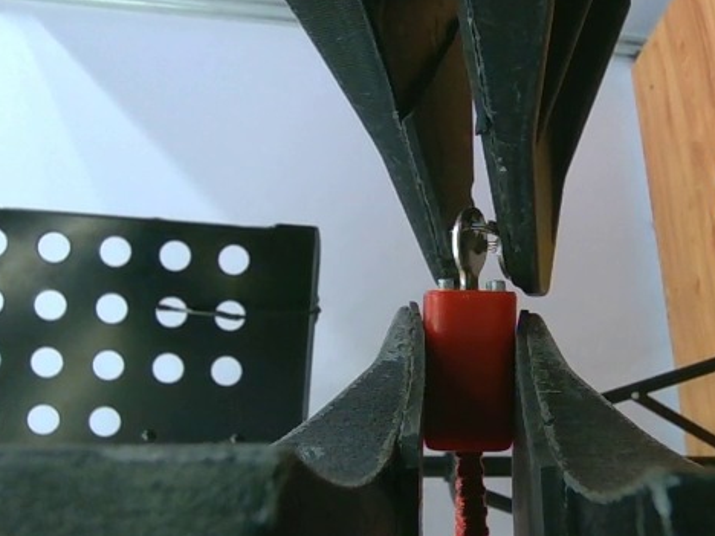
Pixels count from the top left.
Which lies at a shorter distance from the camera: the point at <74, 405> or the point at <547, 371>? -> point at <547, 371>
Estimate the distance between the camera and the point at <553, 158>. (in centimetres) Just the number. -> 14.1
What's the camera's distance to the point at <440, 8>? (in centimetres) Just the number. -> 13.8
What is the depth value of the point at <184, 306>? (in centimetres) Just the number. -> 53.1
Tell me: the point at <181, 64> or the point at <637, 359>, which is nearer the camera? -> point at <637, 359>
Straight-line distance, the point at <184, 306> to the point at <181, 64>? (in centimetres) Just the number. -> 55.1
